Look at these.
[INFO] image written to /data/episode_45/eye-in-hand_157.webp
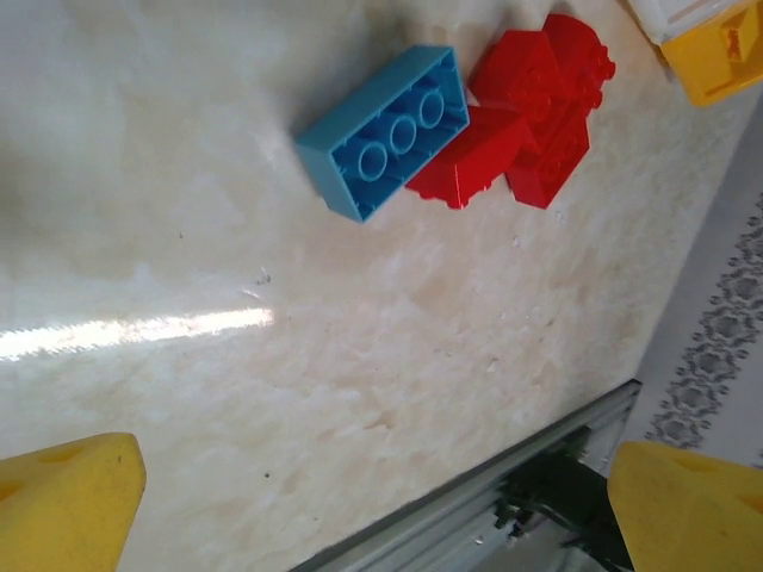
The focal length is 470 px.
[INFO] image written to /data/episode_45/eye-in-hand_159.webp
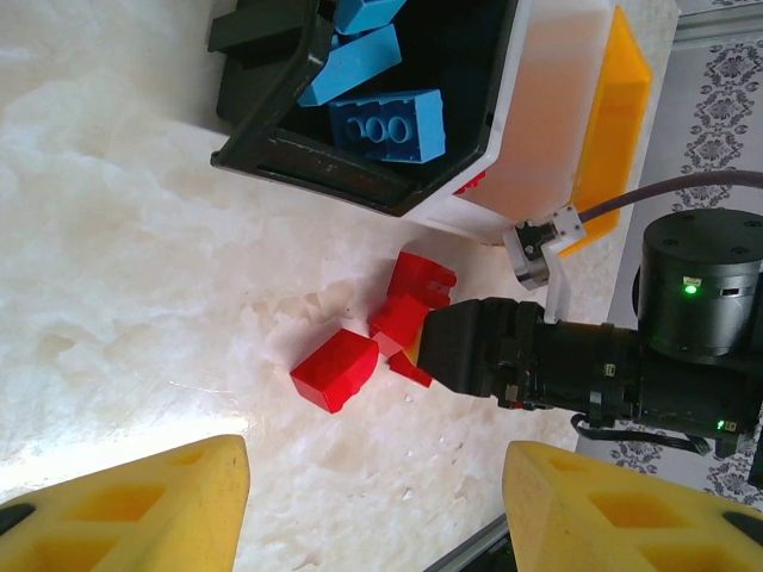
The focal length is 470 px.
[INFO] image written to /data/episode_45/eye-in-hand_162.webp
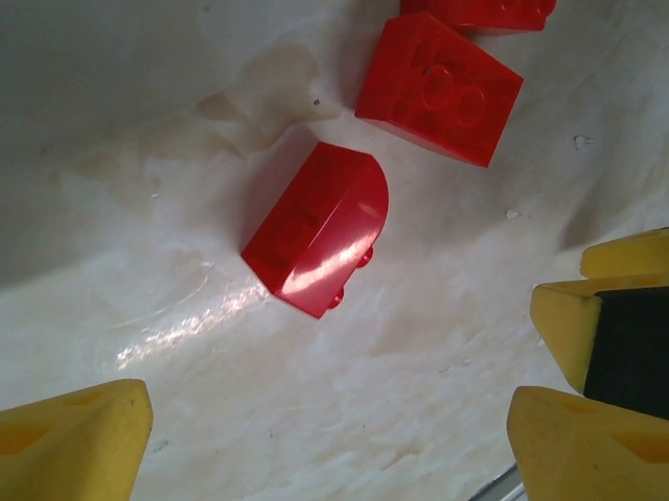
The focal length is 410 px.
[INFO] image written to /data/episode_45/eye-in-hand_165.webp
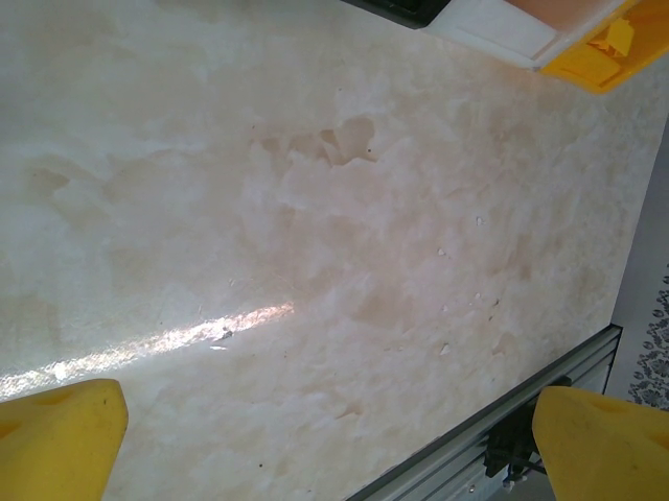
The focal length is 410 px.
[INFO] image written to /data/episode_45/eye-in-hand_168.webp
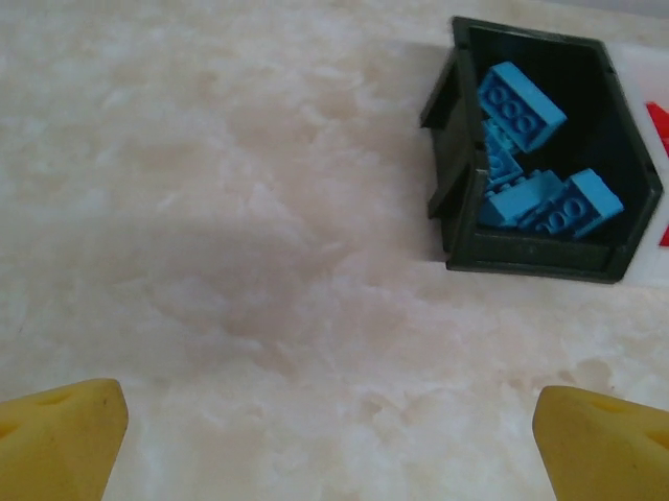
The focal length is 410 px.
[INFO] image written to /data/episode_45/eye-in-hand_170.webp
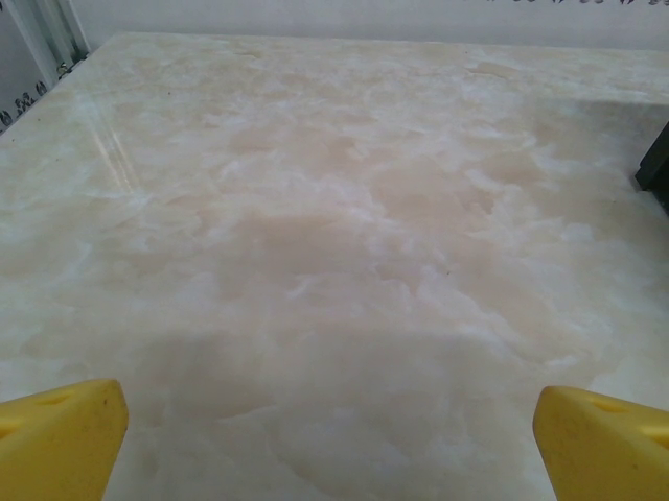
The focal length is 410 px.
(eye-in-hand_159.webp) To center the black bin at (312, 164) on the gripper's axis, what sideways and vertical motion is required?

Left by 3.0 cm, up by 2.9 cm.

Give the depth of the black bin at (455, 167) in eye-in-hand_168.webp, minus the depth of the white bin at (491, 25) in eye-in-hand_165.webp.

3.8 cm.

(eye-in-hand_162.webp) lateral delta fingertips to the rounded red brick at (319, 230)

Left by 0.3 cm.

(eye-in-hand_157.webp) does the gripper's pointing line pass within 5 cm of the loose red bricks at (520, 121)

Nope.

